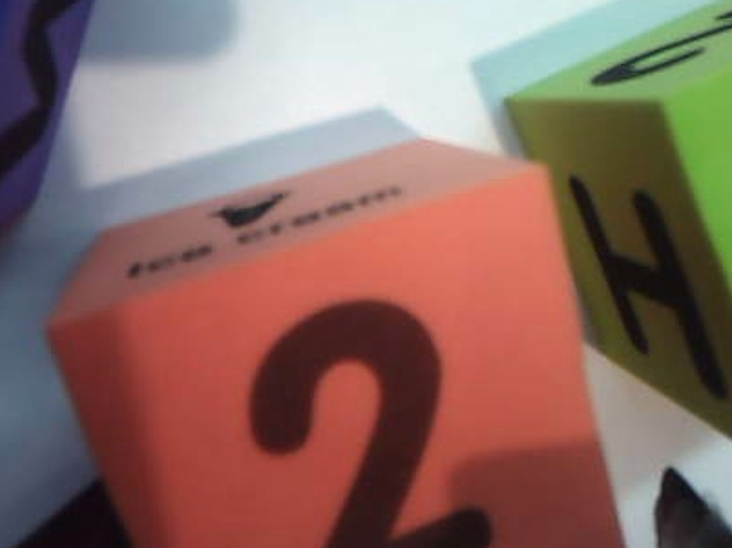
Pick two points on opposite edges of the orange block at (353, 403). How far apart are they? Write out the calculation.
Actual size: about 4.8 cm
Opposite edges: (96, 456), (580, 357)
Size in pixels = sqrt((580 - 96)^2 + (456 - 357)^2) = 494 px
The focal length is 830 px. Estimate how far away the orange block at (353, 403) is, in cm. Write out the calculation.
Distance = focal length * actual size / size in pixels = 830 * 4.8 / 494 = 8.1 cm
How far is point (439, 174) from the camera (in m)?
0.095
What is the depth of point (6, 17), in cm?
7.1
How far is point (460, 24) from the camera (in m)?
0.133
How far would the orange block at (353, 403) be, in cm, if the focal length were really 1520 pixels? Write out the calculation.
Distance = focal length * actual size / size in pixels = 1520 * 4.8 / 494 = 14.8 cm
